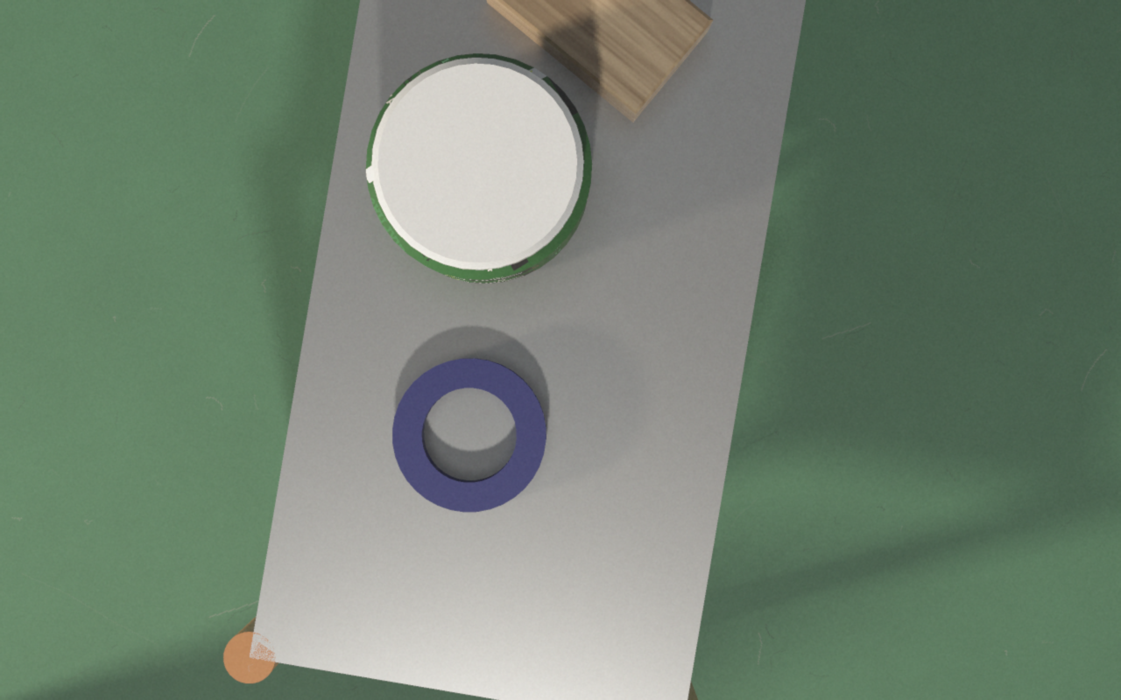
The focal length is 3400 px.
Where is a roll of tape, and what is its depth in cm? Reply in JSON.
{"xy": [423, 464], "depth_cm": 114.5}
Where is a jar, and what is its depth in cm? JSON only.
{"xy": [479, 168], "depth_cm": 105.1}
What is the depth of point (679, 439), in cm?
116.4
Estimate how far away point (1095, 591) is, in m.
1.590
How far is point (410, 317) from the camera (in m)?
1.164
